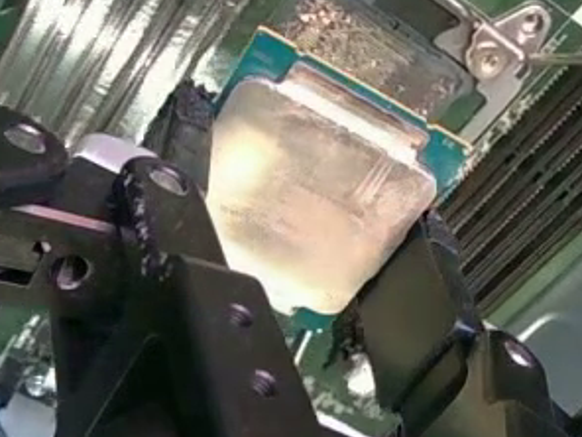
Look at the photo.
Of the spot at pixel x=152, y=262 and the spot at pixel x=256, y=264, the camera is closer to the spot at pixel x=152, y=262.
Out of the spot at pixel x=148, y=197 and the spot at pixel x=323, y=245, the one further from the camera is the spot at pixel x=323, y=245.
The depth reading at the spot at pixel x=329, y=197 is 14.3 cm.
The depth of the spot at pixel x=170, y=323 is 8.5 cm.
